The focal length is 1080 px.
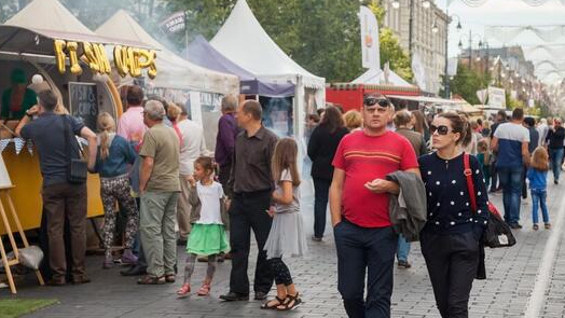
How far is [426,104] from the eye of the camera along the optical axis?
4136 centimetres

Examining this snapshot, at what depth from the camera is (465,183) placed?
702cm

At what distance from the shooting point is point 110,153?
470 inches

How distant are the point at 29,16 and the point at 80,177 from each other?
4.32 metres

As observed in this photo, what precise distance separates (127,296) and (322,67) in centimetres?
3145

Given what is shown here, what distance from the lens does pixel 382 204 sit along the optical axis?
692 centimetres

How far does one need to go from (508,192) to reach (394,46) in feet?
134

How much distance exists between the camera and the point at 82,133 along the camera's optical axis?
36.8 feet

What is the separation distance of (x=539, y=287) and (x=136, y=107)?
5.12m

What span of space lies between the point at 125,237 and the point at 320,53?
29.0 m

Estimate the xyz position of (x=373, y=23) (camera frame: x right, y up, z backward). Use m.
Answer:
(2.63, 3.92, -31.11)

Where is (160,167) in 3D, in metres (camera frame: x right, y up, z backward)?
(-1.23, -0.09, -10.97)

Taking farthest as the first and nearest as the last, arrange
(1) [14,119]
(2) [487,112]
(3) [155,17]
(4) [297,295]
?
(2) [487,112]
(3) [155,17]
(1) [14,119]
(4) [297,295]

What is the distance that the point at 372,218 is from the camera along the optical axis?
6.92 metres

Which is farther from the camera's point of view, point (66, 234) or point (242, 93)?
point (242, 93)

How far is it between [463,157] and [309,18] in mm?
33468

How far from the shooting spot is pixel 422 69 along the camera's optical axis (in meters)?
41.8

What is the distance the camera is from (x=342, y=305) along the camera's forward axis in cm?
968

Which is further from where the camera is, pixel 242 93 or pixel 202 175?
pixel 242 93

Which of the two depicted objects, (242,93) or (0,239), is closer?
(0,239)

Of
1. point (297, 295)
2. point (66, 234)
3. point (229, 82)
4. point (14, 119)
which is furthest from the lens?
point (229, 82)

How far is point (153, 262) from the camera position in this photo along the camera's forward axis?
36.3ft

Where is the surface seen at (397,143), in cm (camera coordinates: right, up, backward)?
(75, 10, -704)
